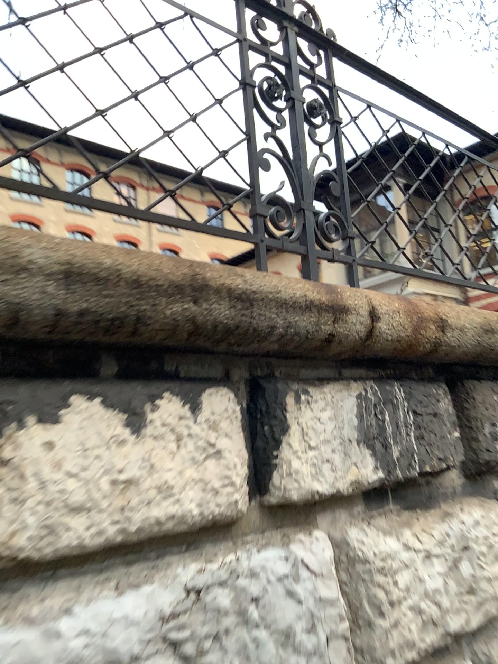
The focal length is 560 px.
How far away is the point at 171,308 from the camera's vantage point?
112 centimetres

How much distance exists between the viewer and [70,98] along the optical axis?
1.32 m

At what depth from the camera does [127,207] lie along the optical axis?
1340 mm

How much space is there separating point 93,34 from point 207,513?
3.88 ft

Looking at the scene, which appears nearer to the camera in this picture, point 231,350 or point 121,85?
point 231,350

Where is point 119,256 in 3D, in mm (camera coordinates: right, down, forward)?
(-246, -130, 1067)

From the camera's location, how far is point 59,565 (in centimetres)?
107

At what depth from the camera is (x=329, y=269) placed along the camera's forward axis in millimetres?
1796

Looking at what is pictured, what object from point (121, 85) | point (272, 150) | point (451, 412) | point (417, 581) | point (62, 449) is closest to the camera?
point (62, 449)

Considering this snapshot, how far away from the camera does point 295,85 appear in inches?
73.2

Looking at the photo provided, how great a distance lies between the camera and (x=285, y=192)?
5.75 feet

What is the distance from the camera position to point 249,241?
1.59m

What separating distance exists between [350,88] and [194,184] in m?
0.95

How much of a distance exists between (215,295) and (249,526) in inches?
22.8

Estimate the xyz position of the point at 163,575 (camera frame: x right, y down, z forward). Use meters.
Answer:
(-0.17, 0.50, 1.11)

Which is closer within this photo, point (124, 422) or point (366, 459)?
point (124, 422)

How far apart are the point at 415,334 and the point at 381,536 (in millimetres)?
582

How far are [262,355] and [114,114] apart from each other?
0.71 meters

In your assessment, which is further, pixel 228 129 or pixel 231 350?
pixel 228 129

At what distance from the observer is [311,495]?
4.59ft

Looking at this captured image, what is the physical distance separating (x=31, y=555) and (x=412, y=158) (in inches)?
78.1

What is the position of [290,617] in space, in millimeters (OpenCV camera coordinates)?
(93, 636, 1213)

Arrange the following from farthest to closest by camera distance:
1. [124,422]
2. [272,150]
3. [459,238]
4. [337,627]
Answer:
1. [459,238]
2. [272,150]
3. [337,627]
4. [124,422]
